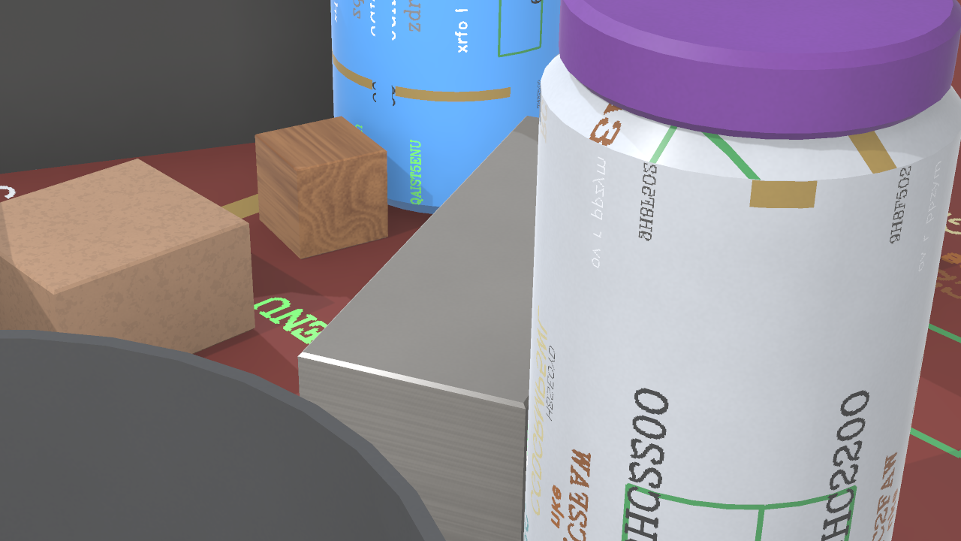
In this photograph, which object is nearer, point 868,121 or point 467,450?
point 868,121

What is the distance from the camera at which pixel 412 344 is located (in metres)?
0.37

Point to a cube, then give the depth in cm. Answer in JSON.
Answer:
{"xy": [322, 186], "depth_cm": 51.0}

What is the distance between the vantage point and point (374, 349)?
1.200 feet

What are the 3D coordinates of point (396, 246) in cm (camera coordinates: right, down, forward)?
(-2.7, -0.8, 52.7)

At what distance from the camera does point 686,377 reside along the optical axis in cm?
28.4

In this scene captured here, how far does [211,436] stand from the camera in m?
0.29

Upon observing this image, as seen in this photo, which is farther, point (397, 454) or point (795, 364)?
point (397, 454)

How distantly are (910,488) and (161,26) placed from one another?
302 millimetres

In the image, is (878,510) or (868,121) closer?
(868,121)

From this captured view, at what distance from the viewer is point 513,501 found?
0.36 meters

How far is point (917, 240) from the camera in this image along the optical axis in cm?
28.1

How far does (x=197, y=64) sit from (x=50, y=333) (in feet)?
0.97

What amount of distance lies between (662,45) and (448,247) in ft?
0.51

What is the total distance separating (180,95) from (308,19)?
5.3cm

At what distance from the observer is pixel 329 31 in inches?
23.09

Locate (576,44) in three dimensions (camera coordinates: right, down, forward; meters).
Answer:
(0.017, -0.039, 0.280)

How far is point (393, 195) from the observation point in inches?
21.36
